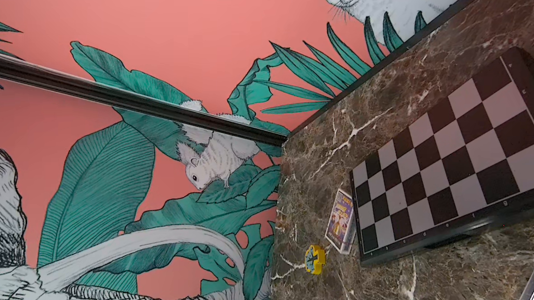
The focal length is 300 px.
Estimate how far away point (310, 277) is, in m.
0.615
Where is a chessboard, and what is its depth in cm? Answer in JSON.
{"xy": [483, 165], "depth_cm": 30.2}
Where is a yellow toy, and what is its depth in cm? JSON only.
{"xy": [314, 259], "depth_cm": 58.2}
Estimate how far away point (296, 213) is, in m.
0.734
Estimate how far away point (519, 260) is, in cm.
28.2
